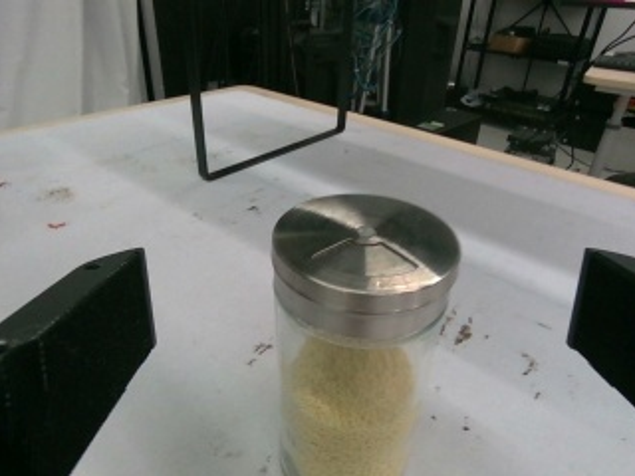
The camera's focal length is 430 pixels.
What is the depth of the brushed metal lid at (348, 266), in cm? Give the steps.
Physical size ≈ 4.4 cm
Opposite edges: (274, 266), (457, 266)
Size in pixels = 457 - 274 = 183 px
Depth = focal length * physical size / size in pixels = 430 * 4.4 / 183 = 10.3 cm
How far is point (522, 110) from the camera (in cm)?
273.3
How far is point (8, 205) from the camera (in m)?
0.32
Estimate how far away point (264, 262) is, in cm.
27.3
